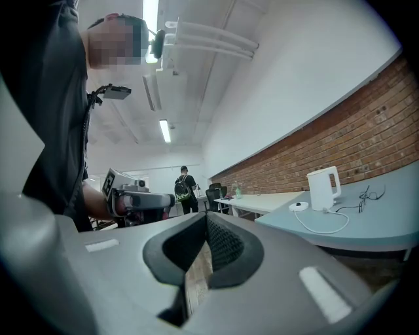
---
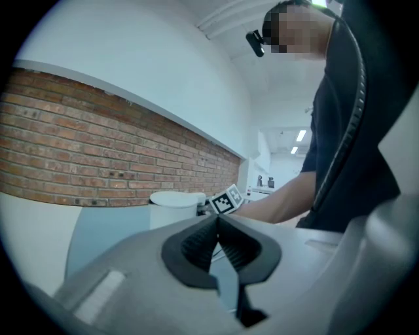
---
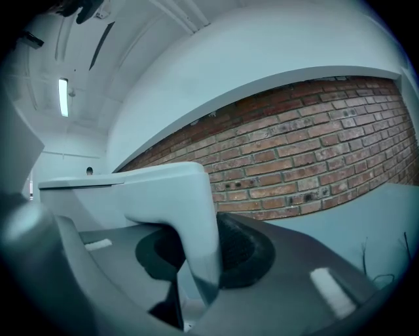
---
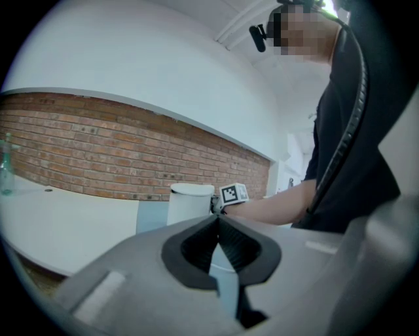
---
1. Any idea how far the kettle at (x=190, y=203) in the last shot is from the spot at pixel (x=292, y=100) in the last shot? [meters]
2.82 m
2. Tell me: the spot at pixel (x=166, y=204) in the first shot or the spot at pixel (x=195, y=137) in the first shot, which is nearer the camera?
the spot at pixel (x=166, y=204) in the first shot
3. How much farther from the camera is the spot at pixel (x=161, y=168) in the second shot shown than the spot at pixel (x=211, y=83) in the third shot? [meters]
0.24 m
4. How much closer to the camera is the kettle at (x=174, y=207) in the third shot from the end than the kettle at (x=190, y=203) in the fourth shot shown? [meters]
0.05 m
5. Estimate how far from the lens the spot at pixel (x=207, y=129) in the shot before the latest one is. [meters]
0.63 m
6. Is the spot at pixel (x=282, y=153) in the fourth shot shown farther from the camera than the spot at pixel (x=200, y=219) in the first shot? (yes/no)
yes
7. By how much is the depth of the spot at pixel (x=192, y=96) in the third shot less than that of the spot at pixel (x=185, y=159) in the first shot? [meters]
3.57 m
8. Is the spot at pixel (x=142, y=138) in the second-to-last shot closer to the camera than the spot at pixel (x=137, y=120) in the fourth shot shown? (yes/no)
no
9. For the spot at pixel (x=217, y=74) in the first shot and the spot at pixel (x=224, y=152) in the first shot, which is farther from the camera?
the spot at pixel (x=224, y=152) in the first shot
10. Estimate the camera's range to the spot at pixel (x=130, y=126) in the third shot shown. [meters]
1.07 m
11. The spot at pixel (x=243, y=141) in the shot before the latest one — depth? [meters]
0.51 m
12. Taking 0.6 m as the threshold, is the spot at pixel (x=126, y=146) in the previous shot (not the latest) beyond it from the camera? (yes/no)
yes
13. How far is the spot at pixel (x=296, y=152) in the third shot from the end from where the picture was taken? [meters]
5.25 m
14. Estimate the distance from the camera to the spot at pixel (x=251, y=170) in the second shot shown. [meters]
2.04 m
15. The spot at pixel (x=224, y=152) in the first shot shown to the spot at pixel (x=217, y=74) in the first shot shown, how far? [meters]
1.74 m
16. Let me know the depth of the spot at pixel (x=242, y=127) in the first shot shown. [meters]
1.66 m
